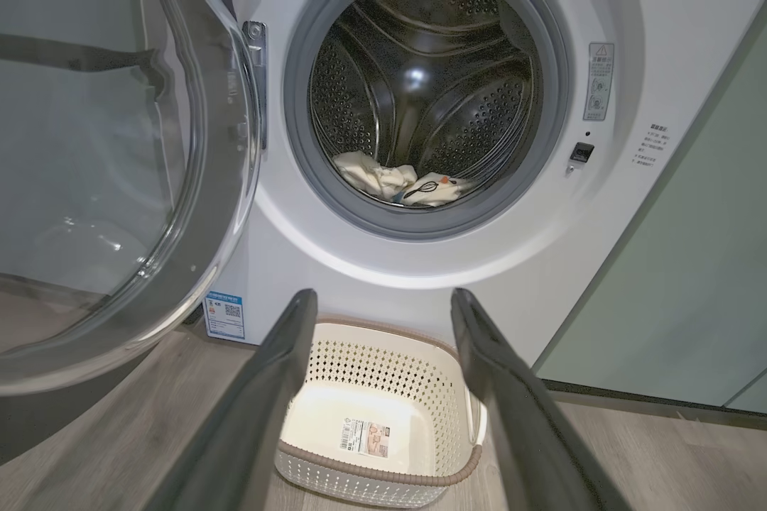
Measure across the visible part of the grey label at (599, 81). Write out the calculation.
Physical span ≈ 8.0 cm
Endpoints: (595, 121), (603, 42)
Span in pixels = √((603 − 595)² + (121 − 42)²) = 79 px
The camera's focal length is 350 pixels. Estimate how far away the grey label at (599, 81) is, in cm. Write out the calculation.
Depth = focal length × physical span ÷ span in pixels = 350 × 8.0 ÷ 79 = 35.4 cm
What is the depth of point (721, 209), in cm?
42.0
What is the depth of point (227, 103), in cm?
26.7
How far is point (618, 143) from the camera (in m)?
0.39
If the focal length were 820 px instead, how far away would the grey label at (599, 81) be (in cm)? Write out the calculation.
Depth = focal length × physical span ÷ span in pixels = 820 × 8.0 ÷ 79 = 83.0 cm
